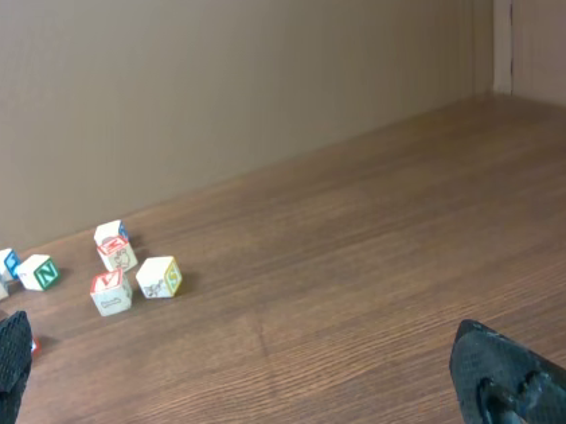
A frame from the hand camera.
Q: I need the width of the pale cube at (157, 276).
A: 4.2 centimeters
